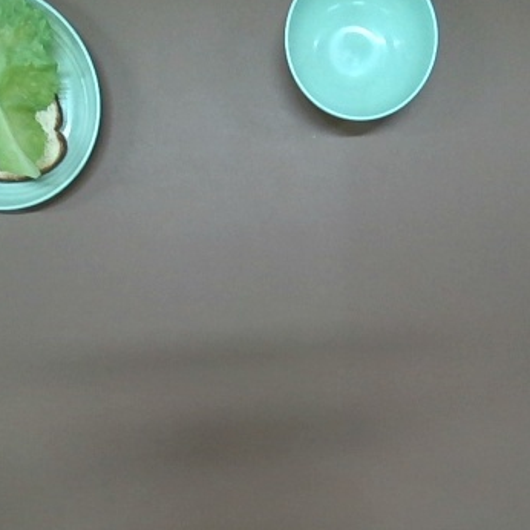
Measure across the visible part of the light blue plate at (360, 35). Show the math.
Real span: about 13.5 cm
Edges: (285, 49), (437, 49)
Span in the image = 437 - 285 = 152 px
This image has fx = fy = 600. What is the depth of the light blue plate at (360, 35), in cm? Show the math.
Distance = focal length * real span / span in the image = 600 * 13.5 / 152 = 53.3 cm
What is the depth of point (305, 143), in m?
0.583
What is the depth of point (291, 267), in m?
0.608
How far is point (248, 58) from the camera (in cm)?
56.5
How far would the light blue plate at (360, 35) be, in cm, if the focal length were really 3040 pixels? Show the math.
Distance = focal length * real span / span in the image = 3040 * 13.5 / 152 = 270.0 cm
